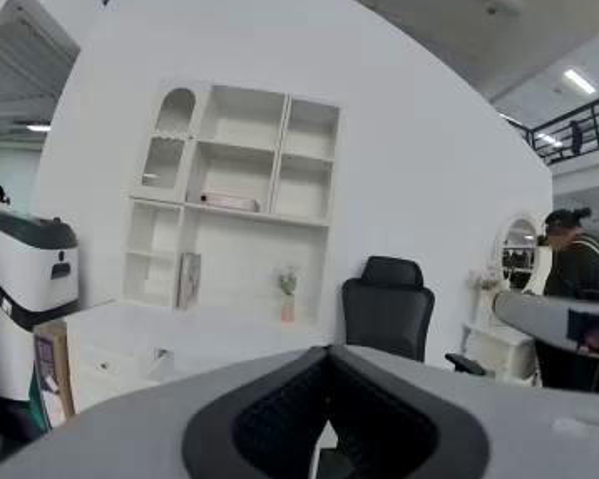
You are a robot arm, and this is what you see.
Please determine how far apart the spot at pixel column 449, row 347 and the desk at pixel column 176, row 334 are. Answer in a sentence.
They're about 5.4 ft apart.
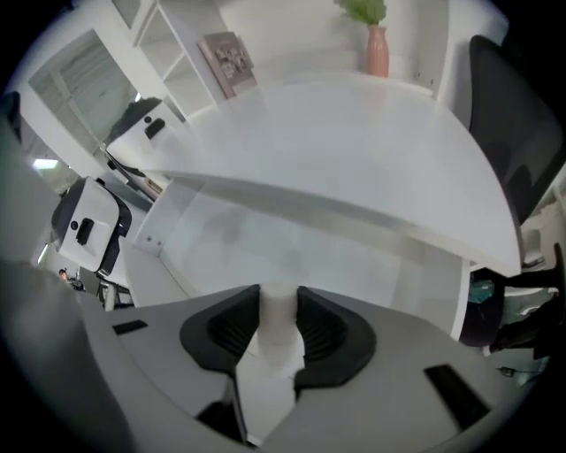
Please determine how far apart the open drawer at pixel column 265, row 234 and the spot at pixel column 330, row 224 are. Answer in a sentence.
They're about 0.3 ft apart.
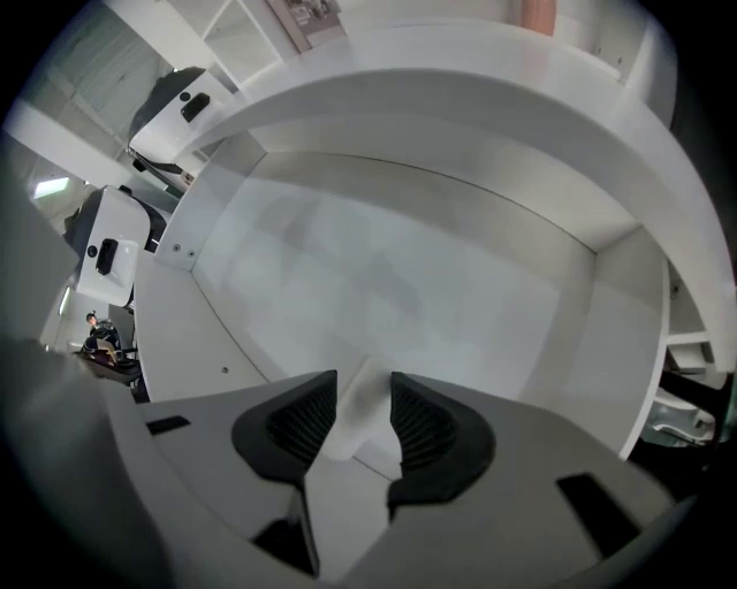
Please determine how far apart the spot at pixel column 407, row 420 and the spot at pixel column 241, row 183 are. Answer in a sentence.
They're about 1.3 ft apart.
